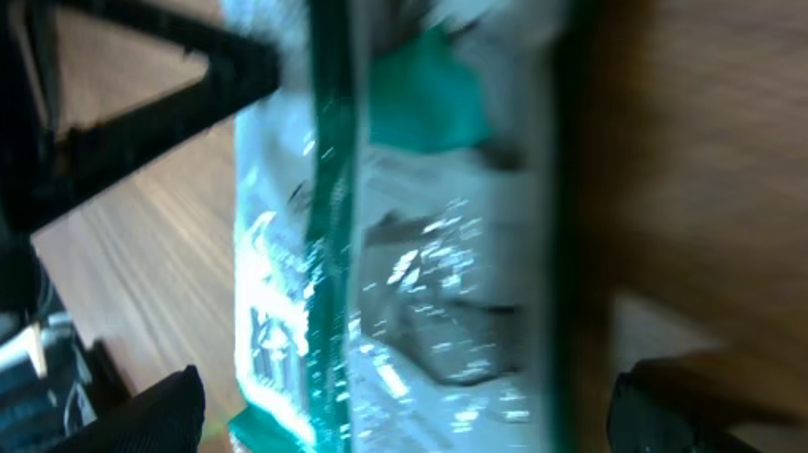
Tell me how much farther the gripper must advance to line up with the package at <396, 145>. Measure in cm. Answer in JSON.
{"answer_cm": 3.7}
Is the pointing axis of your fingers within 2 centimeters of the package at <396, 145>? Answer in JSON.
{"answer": false}
